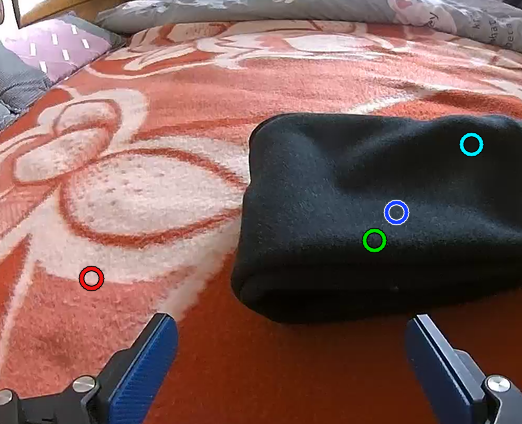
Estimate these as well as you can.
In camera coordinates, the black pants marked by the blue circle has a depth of 15.8 cm.
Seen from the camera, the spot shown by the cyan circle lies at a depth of 18.2 cm.
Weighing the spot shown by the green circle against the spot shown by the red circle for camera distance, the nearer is the spot shown by the green circle.
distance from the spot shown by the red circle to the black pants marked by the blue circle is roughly 22.9 cm
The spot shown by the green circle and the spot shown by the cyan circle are 11.5 cm apart.
